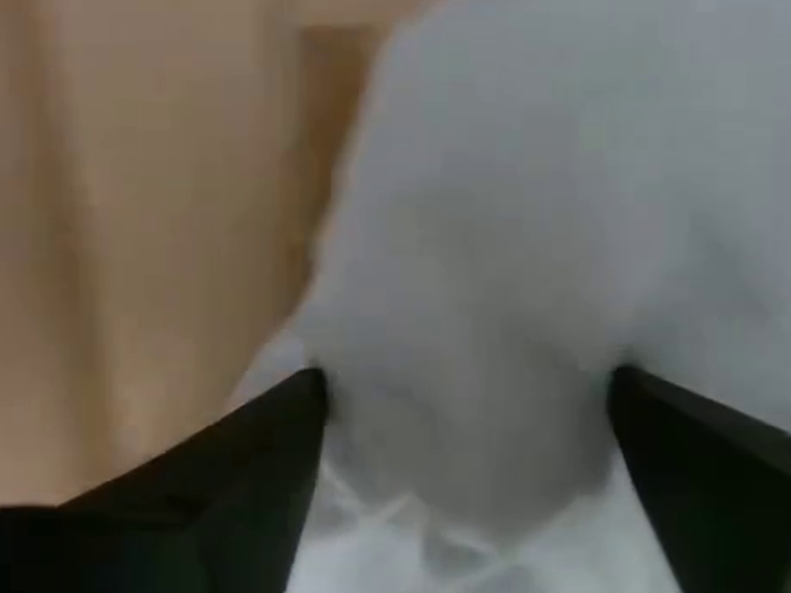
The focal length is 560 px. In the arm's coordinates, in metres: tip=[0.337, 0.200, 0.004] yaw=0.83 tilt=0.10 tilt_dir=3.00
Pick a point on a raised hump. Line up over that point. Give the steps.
Raised hump: at (466, 381)
Going straight down, the gripper lands at: (469, 391)
Error right in the image ≈ -0.001 m
Error up in the image ≈ 0.001 m
Image right, in the arm's axes = (cos(yaw), sin(yaw)) = (cos(0.83), sin(0.83)) = (0.675, 0.738)
Image up, in the arm's axes = (-sin(yaw), cos(yaw)) = (-0.738, 0.675)
Move = error right × image right + error up × image up = -0.001 × (0.675, 0.738) + 0.001 × (-0.738, 0.675) = (-0.001, 0.000) m
Target = tip + move = (0.337, 0.200) + (-0.001, 0.000) = (0.336, 0.200) m
Length of the move = √((-0.001)² + 0.000²) = 0.001 m
Already lined up (within 0.02 m)? 0.001 < 0.02, so yes
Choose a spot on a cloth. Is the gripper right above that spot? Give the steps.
Cloth: at (552, 192)
Going straight down, the gripper lands at: (469, 391)
Error right in the image ≈ 0.014 m
Error up in the image ≈ 0.038 m
Image right, in the arm's axes = (cos(yaw), sin(yaw)) = (cos(0.83), sin(0.83)) = (0.675, 0.738)
Image up, in the arm's axes = (-sin(yaw), cos(yaw)) = (-0.738, 0.675)
Move = error right × image right + error up × image up = 0.014 × (0.675, 0.738) + 0.038 × (-0.738, 0.675) = (-0.019, 0.036) m
Target = tip + move = (0.337, 0.200) + (-0.019, 0.036) = (0.318, 0.236) m
Length of the move = √((-0.019)² + 0.036²) = 0.041 m
Lined up (within 0.02 m)? 0.041 ≥ 0.02, so no
